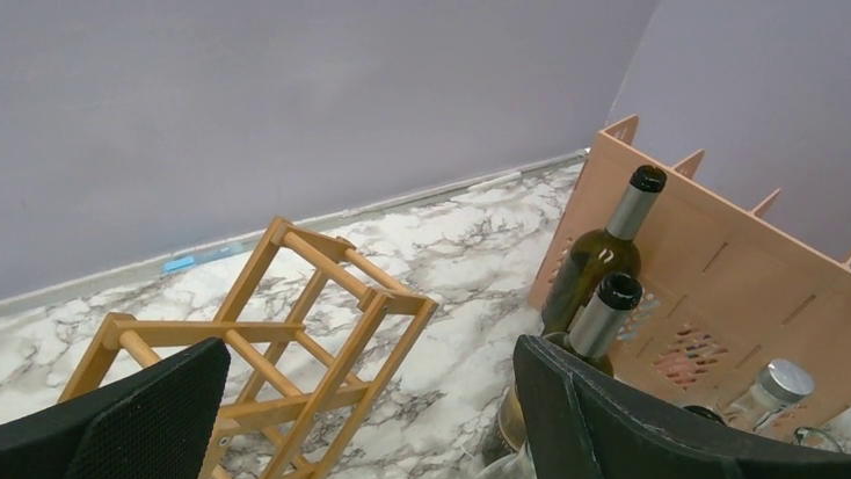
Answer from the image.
With the camera unmoved, the horizontal direction the wine bottle seen at column 603, row 254 must move in to be centred is left.
For the labelled bottle seen at column 589, row 339 to end up where the wine bottle seen at column 603, row 254 is, the camera-frame move is 0.06 meters right, 0.07 meters up and 0.12 meters forward.
